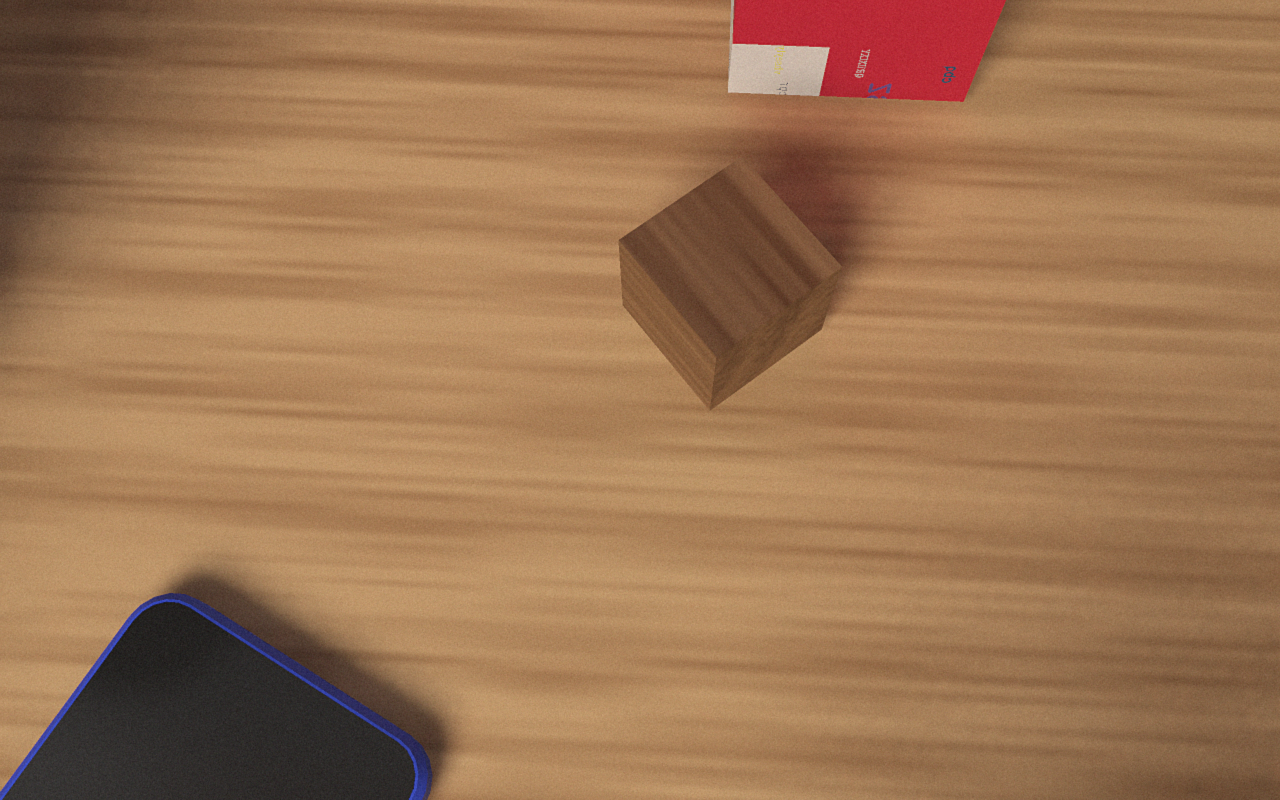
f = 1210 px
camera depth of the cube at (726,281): 23.5 cm
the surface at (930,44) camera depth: 26.4 cm
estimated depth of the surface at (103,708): 23.1 cm
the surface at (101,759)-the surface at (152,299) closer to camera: the surface at (101,759)
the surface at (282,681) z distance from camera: 23.3 cm
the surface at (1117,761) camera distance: 23.4 cm
